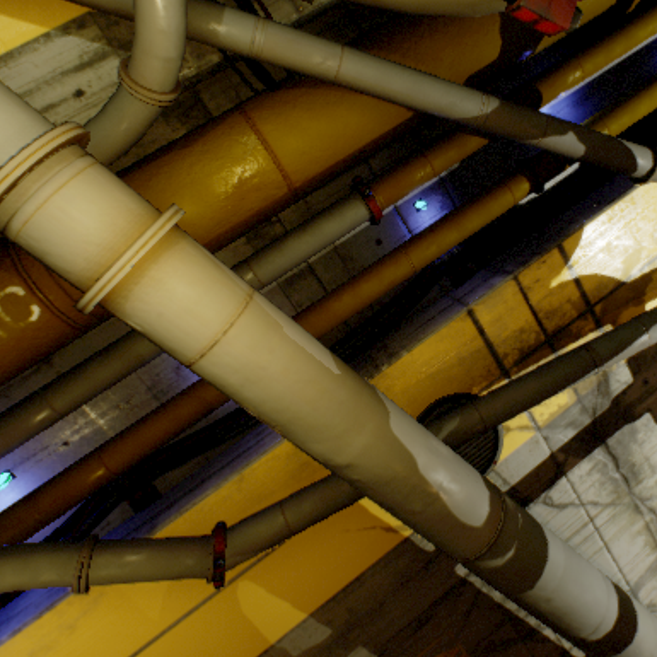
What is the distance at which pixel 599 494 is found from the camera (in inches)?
194

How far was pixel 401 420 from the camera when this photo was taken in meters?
3.10

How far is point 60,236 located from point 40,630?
10.0 feet

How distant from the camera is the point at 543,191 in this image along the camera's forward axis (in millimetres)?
4524

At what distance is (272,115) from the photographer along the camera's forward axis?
3382mm

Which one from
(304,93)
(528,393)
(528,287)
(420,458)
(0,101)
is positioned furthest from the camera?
(528,287)

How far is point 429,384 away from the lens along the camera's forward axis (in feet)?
14.1

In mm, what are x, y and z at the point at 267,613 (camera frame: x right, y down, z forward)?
(-404, 2097, 4552)

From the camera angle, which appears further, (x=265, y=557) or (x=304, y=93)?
(x=265, y=557)

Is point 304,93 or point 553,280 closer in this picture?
point 304,93

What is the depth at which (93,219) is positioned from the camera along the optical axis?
245cm

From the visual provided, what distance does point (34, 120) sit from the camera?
7.98ft

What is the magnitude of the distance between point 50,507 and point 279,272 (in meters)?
2.11

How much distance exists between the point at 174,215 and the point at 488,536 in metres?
2.48

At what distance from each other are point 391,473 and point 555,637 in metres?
3.51

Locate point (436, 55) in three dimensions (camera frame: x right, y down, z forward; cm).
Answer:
(72, -183, 338)

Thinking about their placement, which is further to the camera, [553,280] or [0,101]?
[553,280]

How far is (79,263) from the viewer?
8.22 ft

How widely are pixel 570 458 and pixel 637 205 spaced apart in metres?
2.29

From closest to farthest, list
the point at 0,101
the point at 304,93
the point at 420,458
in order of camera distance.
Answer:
the point at 0,101, the point at 420,458, the point at 304,93

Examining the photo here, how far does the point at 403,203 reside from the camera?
14.2ft

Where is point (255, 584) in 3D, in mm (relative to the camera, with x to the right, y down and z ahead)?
(-487, 1851, 4468)

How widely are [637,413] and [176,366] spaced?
3.99 m
